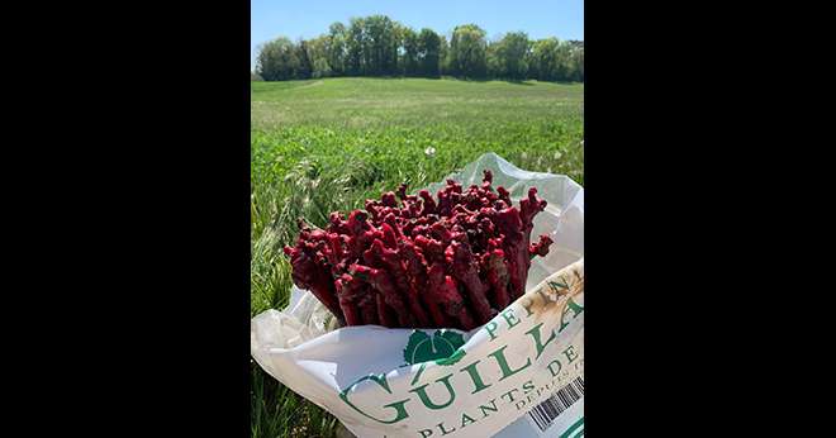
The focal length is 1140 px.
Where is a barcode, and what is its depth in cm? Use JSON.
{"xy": [557, 404], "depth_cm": 83.5}
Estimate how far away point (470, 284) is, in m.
0.805
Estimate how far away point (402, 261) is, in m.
0.797
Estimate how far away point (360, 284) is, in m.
0.819
